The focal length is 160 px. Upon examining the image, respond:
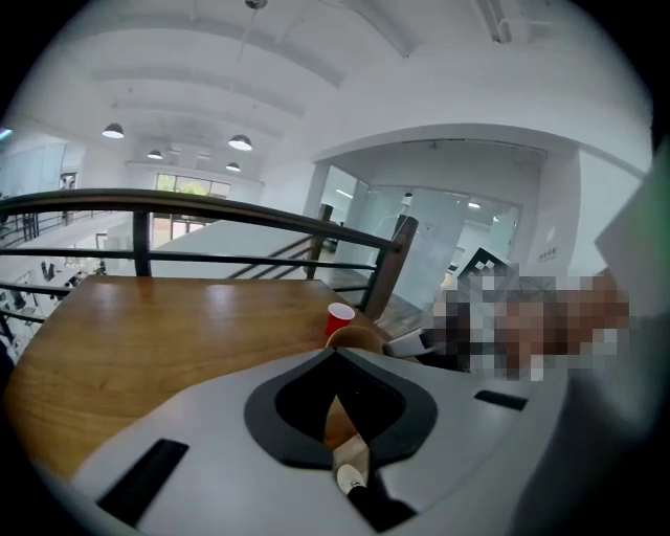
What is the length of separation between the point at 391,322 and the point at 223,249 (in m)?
2.38

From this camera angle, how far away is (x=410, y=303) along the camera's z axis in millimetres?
3000

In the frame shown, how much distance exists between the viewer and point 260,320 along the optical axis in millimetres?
403

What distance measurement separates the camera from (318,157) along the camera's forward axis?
101.08 inches

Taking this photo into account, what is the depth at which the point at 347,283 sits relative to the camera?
3074 millimetres

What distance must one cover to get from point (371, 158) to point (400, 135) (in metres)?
2.38

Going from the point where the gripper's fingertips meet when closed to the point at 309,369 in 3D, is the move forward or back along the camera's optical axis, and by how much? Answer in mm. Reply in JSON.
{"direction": "back", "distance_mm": 33}

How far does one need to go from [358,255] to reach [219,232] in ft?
10.53

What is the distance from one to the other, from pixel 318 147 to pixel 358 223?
2.22 metres

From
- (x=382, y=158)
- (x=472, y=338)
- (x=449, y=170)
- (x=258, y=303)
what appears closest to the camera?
(x=472, y=338)

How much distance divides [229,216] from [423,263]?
10.448 feet

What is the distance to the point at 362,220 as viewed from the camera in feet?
13.36

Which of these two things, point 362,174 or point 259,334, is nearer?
point 259,334

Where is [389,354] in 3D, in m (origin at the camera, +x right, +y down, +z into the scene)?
(0.079, 0.117, 0.200)

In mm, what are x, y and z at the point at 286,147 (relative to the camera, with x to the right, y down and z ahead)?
(-1249, -3318, 3516)

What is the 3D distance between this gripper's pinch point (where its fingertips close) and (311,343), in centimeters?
31.2

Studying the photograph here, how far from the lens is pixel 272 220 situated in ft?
2.10

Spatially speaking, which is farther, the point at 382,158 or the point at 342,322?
the point at 382,158

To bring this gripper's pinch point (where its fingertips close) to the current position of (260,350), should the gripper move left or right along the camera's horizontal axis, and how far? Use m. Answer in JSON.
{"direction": "left", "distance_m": 0.171}

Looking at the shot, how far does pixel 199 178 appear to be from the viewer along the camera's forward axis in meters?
4.25

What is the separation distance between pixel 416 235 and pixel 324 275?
2058 millimetres

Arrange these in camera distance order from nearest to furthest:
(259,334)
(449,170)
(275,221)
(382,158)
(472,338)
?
(472,338), (259,334), (275,221), (449,170), (382,158)

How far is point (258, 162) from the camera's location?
4.76 metres

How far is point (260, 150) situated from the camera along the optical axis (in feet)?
13.73

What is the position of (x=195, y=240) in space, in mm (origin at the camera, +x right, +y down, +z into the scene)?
(-1616, -361, 1499)

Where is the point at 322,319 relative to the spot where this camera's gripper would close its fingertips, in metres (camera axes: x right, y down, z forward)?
(-0.041, 0.105, 0.388)

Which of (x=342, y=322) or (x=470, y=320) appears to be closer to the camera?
(x=470, y=320)
